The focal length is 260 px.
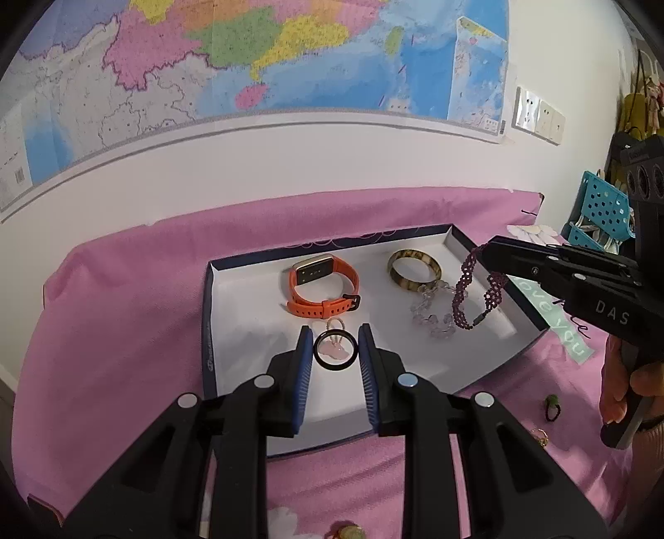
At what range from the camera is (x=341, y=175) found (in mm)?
327

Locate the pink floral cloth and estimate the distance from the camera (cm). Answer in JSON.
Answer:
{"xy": [125, 315], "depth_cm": 20.3}

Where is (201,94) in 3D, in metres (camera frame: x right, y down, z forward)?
(-0.145, -0.190, 0.204)

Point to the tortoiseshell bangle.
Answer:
[415, 270]

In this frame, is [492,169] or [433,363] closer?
[433,363]

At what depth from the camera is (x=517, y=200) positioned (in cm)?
44.3

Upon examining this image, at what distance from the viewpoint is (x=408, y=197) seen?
1.179 feet

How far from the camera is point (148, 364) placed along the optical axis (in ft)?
0.555

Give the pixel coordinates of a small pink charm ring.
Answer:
(335, 351)

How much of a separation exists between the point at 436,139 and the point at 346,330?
0.309 metres

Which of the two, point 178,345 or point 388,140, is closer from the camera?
point 178,345

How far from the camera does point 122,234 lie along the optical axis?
25.0cm

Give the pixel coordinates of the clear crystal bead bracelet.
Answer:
(432,309)

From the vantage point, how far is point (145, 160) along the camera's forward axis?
0.223 m

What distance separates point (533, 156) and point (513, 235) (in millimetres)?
248

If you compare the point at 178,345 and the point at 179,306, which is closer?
the point at 178,345

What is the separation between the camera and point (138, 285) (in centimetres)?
23.9

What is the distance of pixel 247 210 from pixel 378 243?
0.164m

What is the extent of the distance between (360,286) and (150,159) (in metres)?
0.287

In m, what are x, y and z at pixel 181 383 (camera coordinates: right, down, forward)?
(-0.123, 0.093, 0.163)

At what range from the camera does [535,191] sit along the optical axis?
1.575ft

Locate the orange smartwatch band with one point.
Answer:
(322,286)
